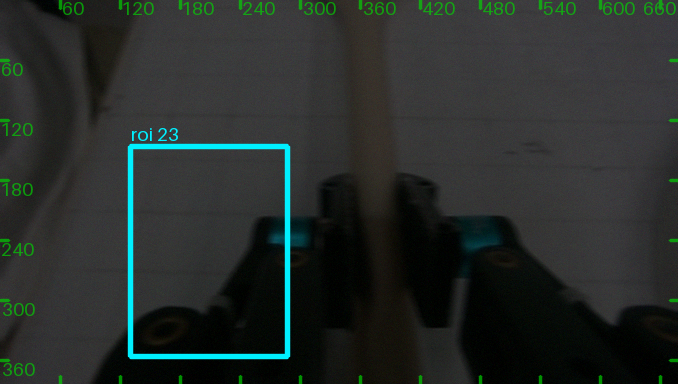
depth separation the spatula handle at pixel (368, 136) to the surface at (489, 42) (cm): 4.6
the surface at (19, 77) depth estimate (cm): 21.2
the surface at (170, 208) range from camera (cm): 11.6
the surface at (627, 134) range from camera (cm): 12.6
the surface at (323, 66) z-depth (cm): 14.1
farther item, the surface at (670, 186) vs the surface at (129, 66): surface at (129, 66)
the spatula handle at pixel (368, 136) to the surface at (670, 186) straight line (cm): 10.3
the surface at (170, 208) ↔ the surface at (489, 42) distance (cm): 14.2
